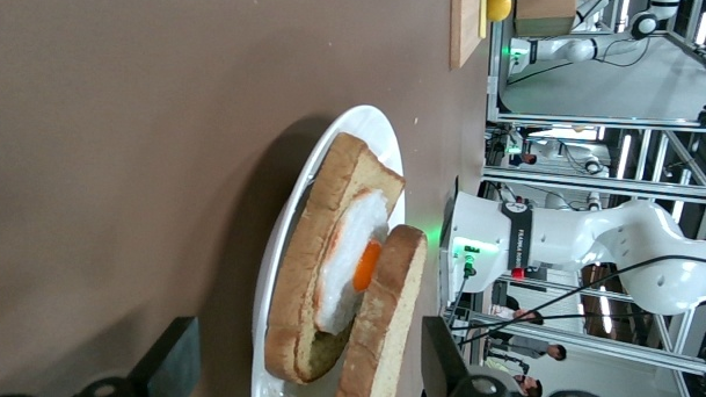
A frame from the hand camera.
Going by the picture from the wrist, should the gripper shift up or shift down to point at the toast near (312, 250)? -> Up.
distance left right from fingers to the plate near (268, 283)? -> 1.7 centimeters to the left.
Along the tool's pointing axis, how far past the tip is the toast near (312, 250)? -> 6.7 centimeters.
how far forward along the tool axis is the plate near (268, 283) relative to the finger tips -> 1.0 centimeters.
